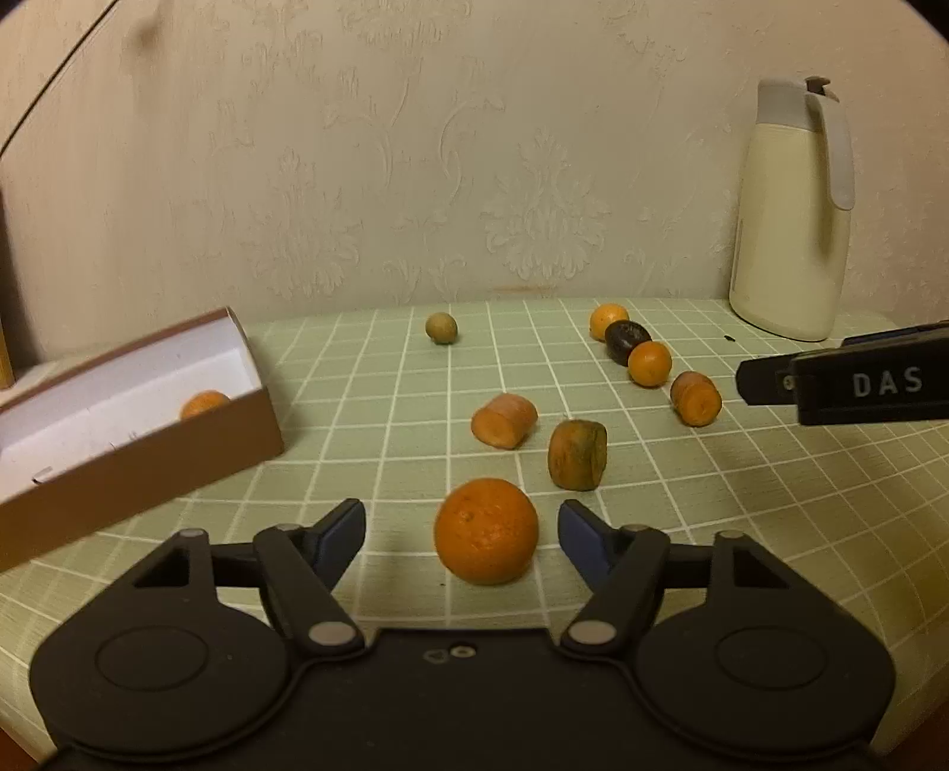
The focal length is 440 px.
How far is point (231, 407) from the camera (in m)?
0.220
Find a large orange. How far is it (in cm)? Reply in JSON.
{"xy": [487, 530], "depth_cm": 15.9}
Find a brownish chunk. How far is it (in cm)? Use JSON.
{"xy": [577, 455], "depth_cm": 20.5}
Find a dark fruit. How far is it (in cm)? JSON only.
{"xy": [626, 341], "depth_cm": 31.2}
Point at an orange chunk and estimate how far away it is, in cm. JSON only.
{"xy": [505, 420], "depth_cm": 23.6}
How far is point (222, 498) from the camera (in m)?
0.221
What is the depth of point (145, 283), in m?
0.439
